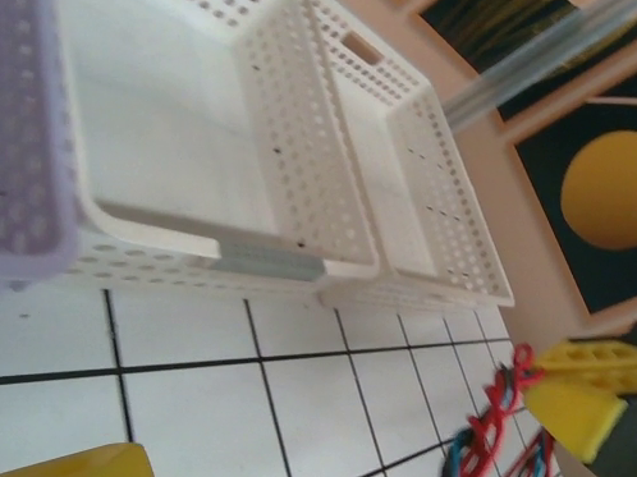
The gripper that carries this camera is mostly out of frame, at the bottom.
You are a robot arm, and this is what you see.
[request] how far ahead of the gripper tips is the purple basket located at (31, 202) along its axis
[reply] 13 cm.
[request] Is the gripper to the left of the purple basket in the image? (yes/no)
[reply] No.
